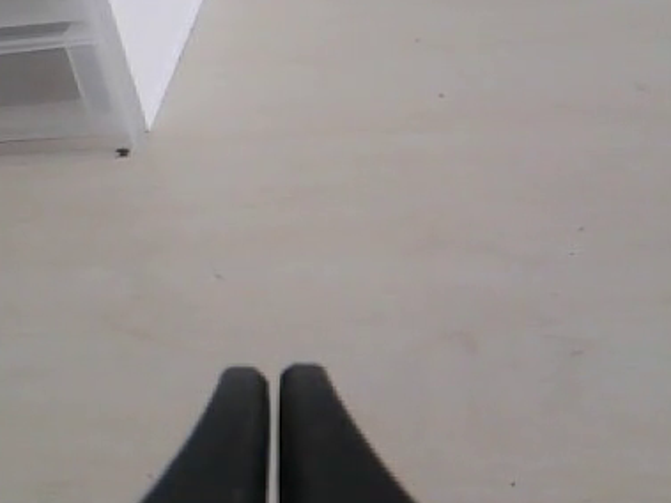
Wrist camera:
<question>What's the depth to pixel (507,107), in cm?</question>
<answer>46 cm.</answer>
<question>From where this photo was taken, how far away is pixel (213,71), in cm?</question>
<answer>54 cm.</answer>
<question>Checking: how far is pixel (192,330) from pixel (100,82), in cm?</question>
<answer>17 cm.</answer>
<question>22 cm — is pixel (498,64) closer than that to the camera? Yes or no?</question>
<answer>No.</answer>
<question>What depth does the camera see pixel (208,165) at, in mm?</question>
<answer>458 mm.</answer>
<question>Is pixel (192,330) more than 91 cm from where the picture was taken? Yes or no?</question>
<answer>No.</answer>
